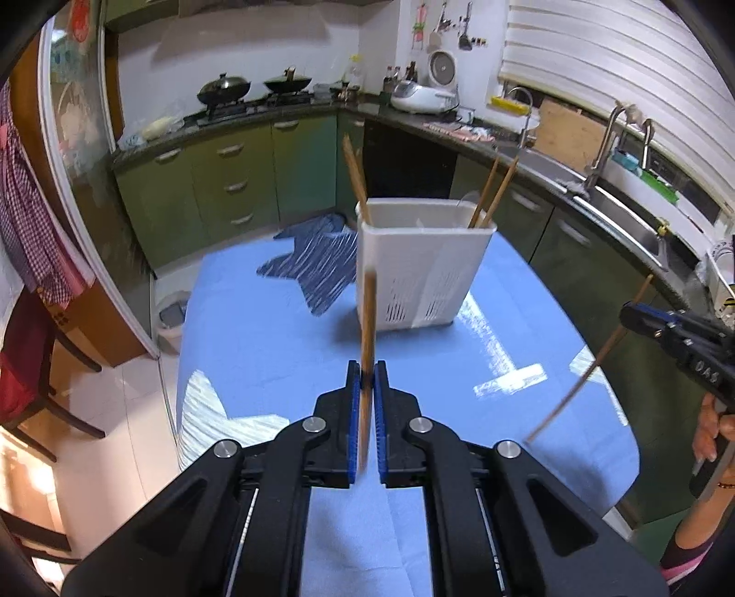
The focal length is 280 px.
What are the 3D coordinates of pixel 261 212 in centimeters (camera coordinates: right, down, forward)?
(-63.4, -53.7, 159.4)

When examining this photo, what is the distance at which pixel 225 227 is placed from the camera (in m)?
1.509

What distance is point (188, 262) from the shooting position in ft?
4.940

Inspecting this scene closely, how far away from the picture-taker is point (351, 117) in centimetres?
130.0

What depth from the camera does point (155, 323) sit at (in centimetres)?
100.2

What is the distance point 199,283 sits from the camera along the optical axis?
0.420 metres

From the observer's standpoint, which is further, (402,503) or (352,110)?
(352,110)

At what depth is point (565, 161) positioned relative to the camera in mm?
907

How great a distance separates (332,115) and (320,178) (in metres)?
0.416

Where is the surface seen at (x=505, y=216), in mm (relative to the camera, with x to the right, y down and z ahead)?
(470, -281, 840)

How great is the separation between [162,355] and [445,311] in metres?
1.297

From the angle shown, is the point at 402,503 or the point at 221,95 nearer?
the point at 402,503

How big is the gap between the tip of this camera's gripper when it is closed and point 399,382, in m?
0.205

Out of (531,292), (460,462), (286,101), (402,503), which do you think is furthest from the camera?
(286,101)

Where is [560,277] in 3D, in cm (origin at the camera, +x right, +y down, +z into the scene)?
(61.2, -7.2, 73.1)

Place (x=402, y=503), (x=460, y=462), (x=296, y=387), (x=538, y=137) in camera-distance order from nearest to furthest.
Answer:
(x=460, y=462) → (x=402, y=503) → (x=296, y=387) → (x=538, y=137)

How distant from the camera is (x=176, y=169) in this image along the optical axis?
108.5 centimetres

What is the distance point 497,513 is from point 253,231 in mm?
1829

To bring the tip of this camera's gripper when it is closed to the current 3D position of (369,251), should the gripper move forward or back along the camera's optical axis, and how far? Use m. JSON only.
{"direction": "forward", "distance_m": 0.140}

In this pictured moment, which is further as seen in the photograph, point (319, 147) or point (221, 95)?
point (319, 147)

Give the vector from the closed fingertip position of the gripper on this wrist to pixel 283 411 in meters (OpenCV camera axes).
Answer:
(-0.090, 0.088, 0.157)

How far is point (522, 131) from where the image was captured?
973 millimetres

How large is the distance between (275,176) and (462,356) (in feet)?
4.986

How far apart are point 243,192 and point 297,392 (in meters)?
1.470

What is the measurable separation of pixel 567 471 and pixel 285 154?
1.719 m

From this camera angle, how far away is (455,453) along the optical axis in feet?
0.210

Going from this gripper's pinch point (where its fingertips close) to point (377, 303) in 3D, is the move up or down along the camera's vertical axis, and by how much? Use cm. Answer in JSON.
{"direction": "up", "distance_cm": 3.2}
